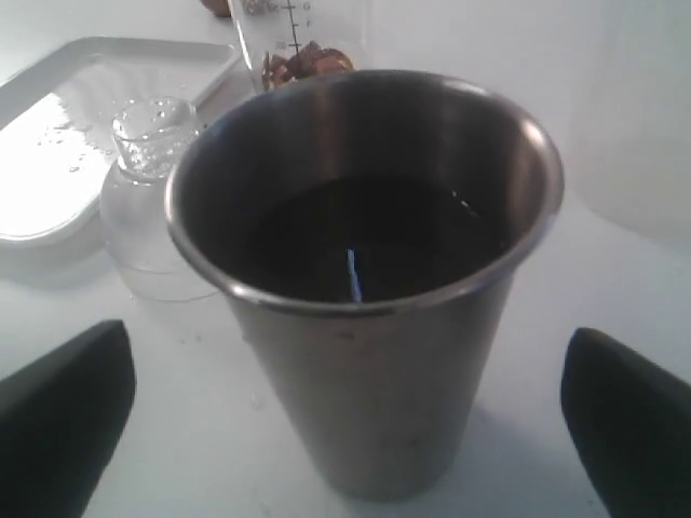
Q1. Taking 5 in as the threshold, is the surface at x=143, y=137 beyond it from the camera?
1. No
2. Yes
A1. 2

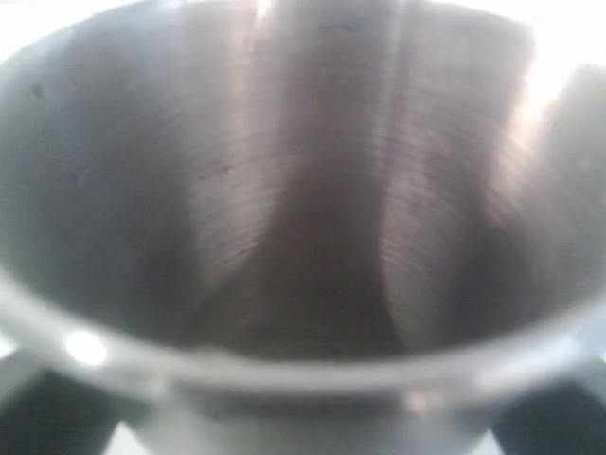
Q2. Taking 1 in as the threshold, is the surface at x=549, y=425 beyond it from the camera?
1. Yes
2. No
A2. 1

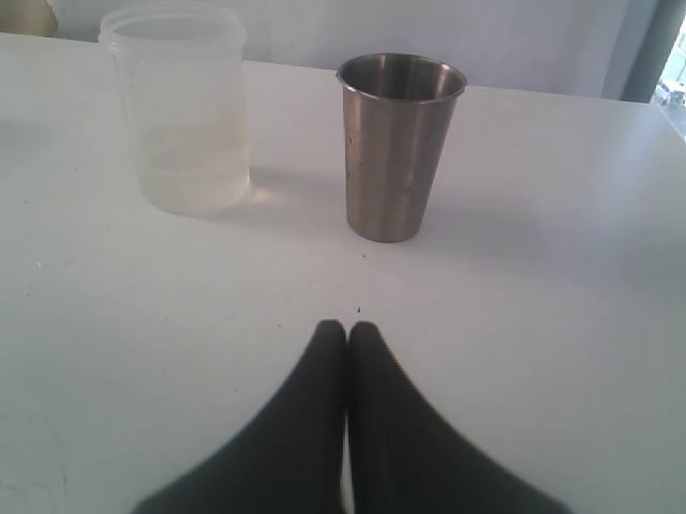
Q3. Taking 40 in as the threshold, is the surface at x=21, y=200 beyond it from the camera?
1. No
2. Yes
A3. 1

